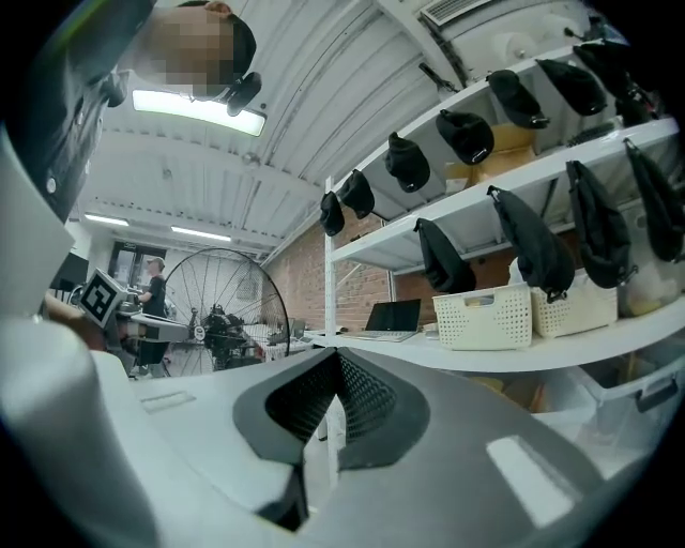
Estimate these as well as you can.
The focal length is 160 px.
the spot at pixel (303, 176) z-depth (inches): 78
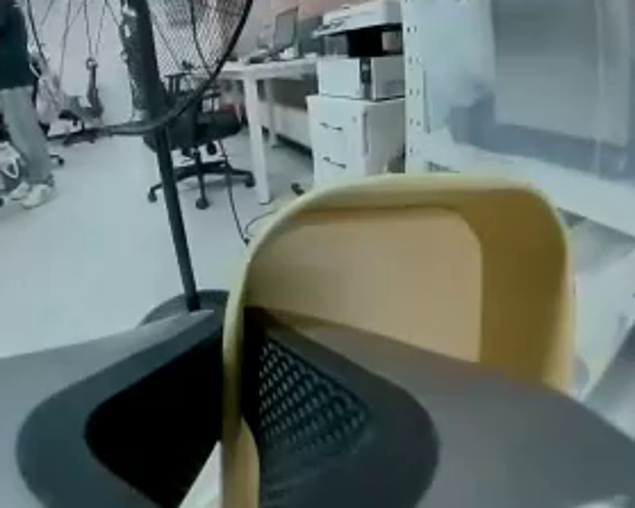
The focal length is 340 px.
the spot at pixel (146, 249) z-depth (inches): 59
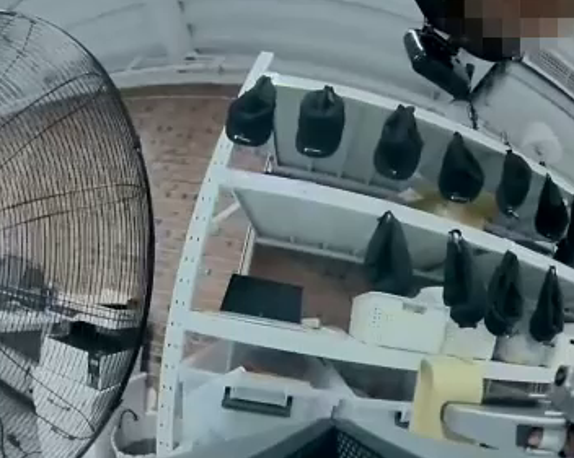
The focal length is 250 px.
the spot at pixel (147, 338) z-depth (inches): 48
